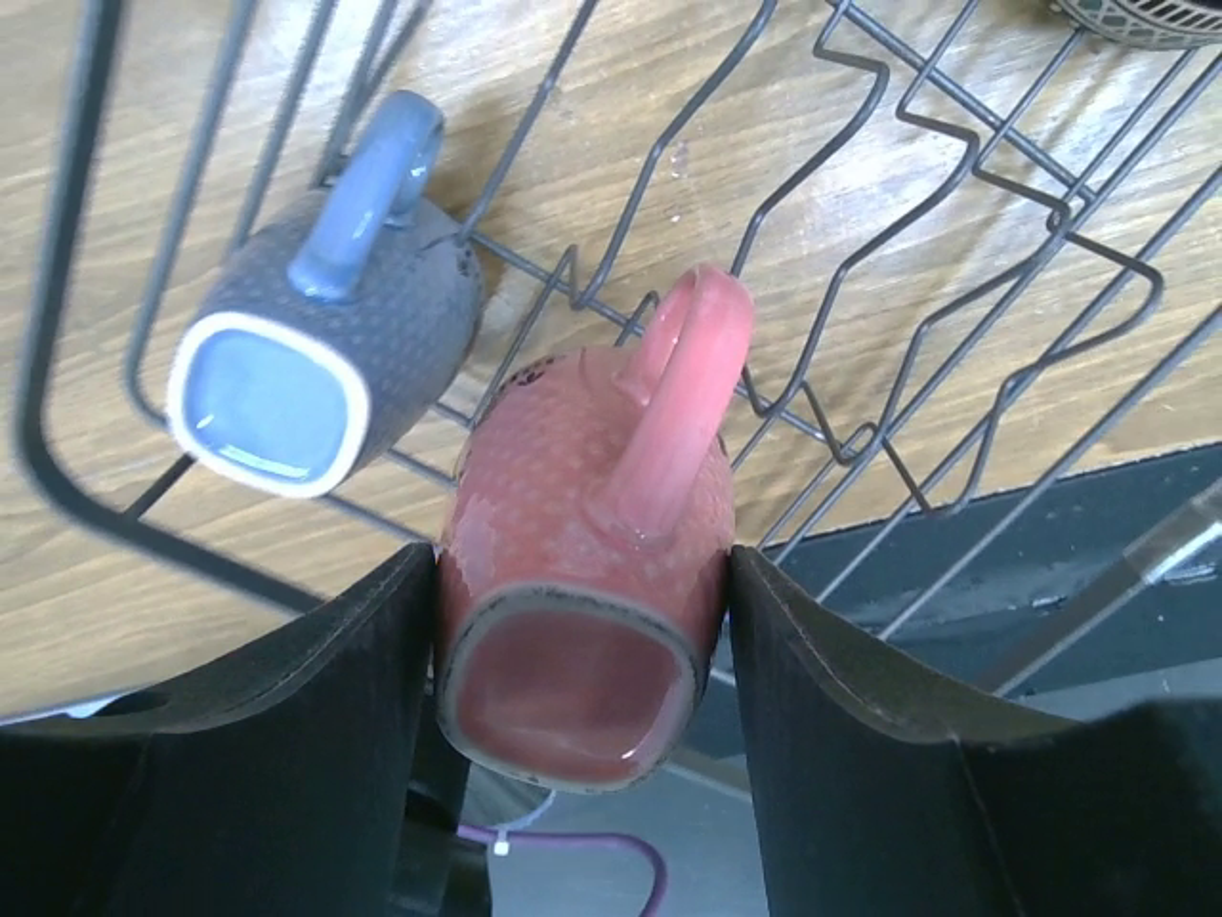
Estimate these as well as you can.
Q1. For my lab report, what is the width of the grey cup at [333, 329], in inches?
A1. 2.3 inches

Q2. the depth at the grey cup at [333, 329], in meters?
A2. 0.162 meters

